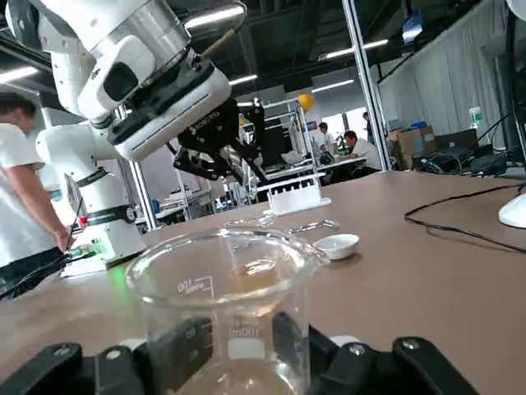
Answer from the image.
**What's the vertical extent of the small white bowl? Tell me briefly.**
It stands 1.0 inches high.

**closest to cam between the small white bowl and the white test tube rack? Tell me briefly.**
Closer: the small white bowl

